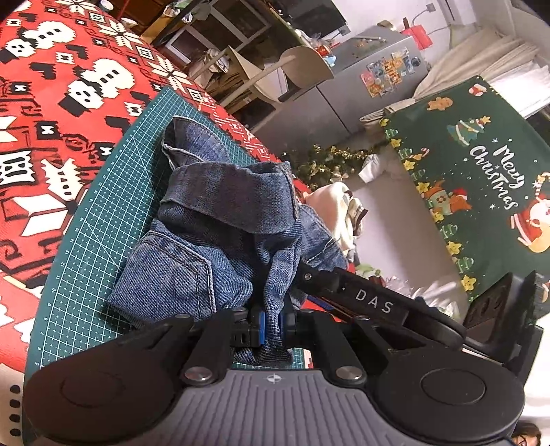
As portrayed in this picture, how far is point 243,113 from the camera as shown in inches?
68.38

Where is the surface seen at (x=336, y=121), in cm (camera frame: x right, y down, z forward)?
(45.6, -86.4, 169.1)

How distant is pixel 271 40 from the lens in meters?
1.435

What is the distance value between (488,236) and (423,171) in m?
0.513

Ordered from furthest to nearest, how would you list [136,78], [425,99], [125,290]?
1. [425,99]
2. [136,78]
3. [125,290]

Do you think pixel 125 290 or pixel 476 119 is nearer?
pixel 125 290

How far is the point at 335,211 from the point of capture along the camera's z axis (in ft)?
1.590

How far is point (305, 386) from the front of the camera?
0.181ft

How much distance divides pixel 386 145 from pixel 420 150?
332mm

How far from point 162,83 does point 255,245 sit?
338mm

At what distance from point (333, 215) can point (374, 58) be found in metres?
1.496

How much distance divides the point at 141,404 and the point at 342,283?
124 millimetres

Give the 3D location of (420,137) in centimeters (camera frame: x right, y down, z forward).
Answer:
(87.1, -60.8, 125.7)

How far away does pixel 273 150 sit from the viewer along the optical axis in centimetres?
188.6

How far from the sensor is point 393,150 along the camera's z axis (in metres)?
1.445

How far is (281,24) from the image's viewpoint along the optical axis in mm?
1151

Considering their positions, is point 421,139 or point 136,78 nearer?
point 136,78

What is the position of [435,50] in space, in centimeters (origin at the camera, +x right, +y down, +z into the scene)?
(125.6, -146.9, 127.1)

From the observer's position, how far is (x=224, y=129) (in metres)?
0.420

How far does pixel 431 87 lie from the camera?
1306 mm

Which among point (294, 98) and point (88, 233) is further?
point (294, 98)

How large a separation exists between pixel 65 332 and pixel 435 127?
1.713m

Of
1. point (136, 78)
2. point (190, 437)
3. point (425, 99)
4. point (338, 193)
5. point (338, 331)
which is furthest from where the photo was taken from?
point (425, 99)
